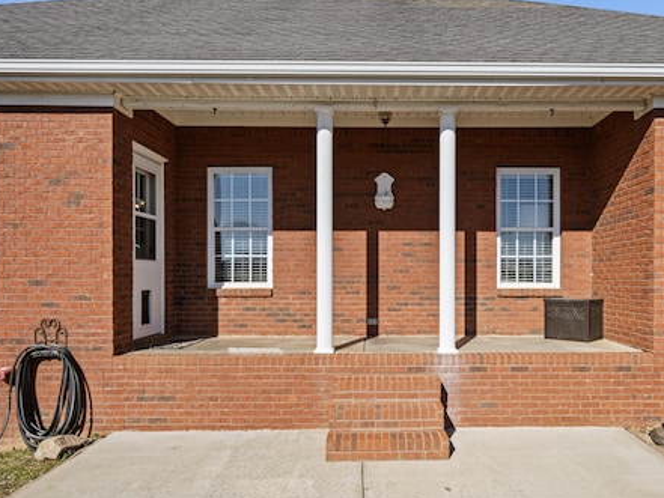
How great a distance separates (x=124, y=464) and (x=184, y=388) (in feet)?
3.65

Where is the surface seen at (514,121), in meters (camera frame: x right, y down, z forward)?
(2.61, -1.83, 8.13)

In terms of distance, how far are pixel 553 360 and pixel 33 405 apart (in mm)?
5693

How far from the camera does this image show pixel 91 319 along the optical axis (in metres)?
6.58

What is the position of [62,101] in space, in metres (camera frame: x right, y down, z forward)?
(-2.93, -1.61, 6.72)

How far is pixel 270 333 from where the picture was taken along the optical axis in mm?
8556

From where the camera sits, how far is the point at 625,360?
6.12 meters

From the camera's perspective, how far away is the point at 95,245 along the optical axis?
6.64 meters

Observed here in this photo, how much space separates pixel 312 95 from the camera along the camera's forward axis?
6829 millimetres

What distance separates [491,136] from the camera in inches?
331

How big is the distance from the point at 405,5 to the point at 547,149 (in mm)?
3246

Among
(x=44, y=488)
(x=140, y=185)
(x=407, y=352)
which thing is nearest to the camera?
(x=44, y=488)

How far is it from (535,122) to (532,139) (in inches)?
12.4

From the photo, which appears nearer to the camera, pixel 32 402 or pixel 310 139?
pixel 32 402

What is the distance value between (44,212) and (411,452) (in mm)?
4709

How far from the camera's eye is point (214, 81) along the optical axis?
6372 millimetres

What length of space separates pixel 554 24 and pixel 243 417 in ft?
21.0

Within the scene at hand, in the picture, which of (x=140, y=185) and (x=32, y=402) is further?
(x=140, y=185)

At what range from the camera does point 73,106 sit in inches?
265

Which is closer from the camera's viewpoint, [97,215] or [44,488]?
[44,488]

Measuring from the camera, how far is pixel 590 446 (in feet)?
18.0

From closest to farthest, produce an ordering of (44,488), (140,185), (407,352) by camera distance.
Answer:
(44,488) < (407,352) < (140,185)

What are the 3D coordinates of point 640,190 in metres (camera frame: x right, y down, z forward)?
(3.67, -0.70, 6.59)
